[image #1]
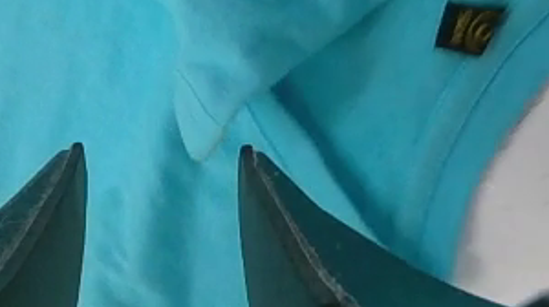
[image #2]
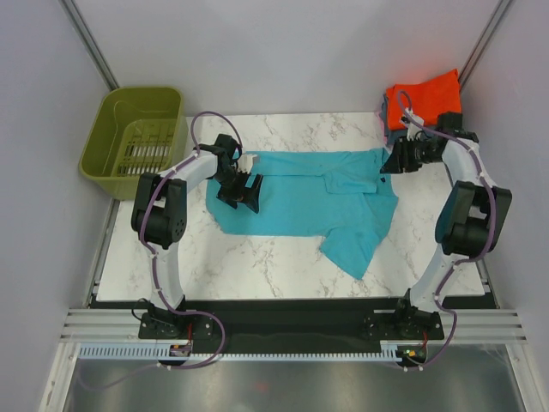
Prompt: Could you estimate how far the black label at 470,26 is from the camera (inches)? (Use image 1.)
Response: Around 8.6 inches.

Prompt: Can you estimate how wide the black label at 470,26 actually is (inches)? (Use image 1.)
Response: Around 0.6 inches.

